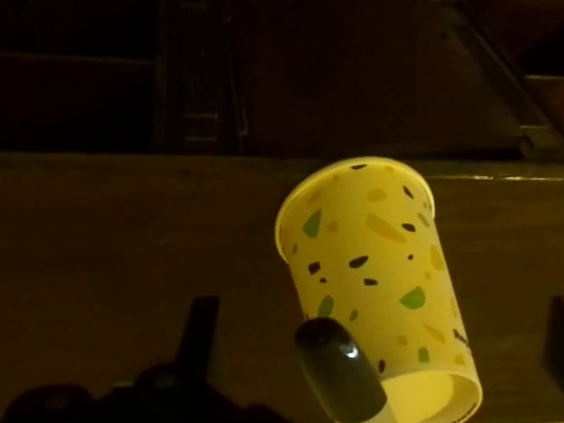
Operator: From where this photo was taken, how far away is point (7, 339)?
Robot: 34.5 centimetres.
Operator: Point (375, 14) vs point (87, 346): how much deeper into the scene is the first?
Robot: Just about 7.5 centimetres.
Operator: how far is it point (7, 339) to point (87, 346)
Robot: They're about 4.5 centimetres apart.
Operator: What's the range from the camera to point (251, 141)?
Robot: That's 31.4 centimetres.
Operator: Distance from camera to point (363, 102): does it exceed 10 centimetres?
Robot: yes
Operator: Which one is deeper in the image, point (321, 212) or point (417, 127)?
Robot: Point (417, 127) is deeper.
